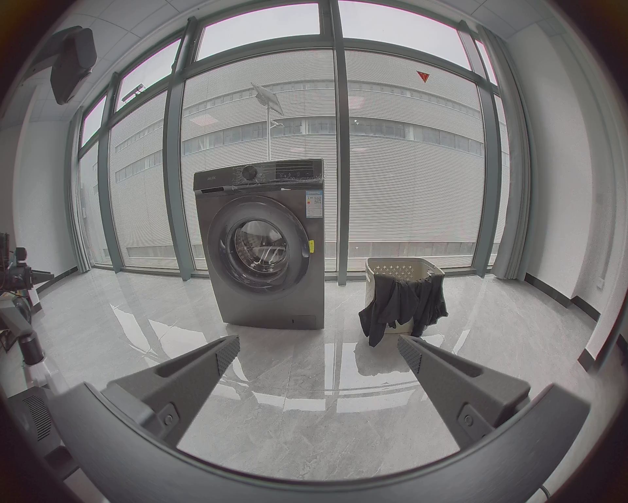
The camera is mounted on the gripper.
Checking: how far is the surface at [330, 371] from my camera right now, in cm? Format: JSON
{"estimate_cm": 63}
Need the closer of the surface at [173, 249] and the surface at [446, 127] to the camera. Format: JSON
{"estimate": "surface at [446, 127]"}
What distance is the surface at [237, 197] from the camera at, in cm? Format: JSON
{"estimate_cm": 66}
